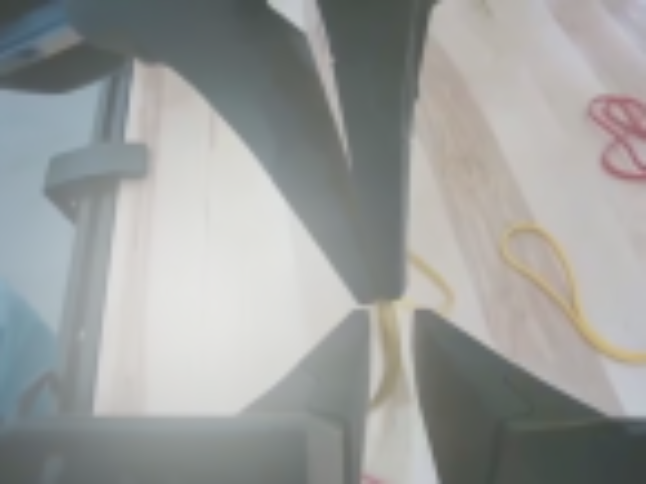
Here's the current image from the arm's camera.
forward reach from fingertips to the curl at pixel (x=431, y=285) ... 0.109 m
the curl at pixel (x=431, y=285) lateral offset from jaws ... right: 0.029 m
